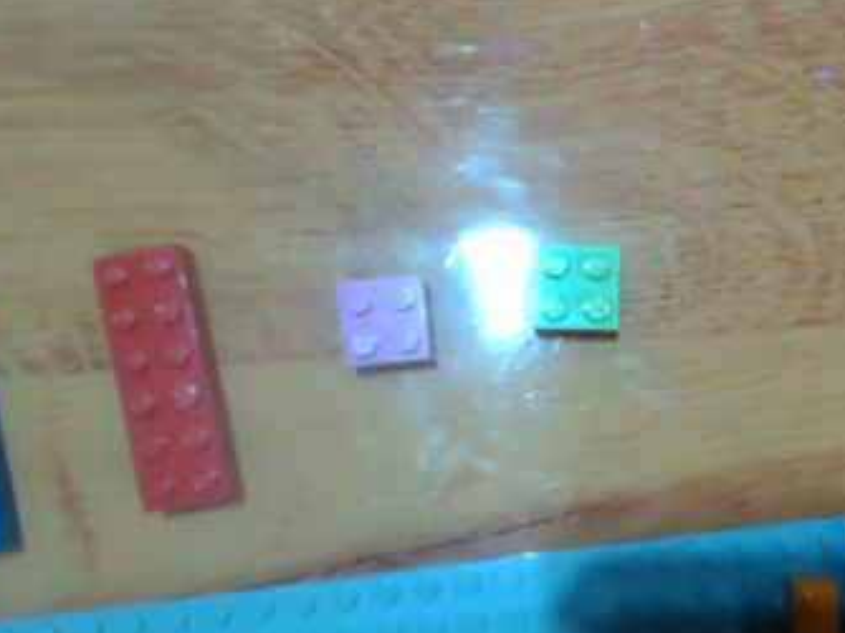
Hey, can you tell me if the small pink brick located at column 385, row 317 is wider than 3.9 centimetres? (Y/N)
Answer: N.
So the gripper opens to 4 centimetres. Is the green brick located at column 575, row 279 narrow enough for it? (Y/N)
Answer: Y.
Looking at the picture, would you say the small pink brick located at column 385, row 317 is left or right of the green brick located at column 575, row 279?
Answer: left
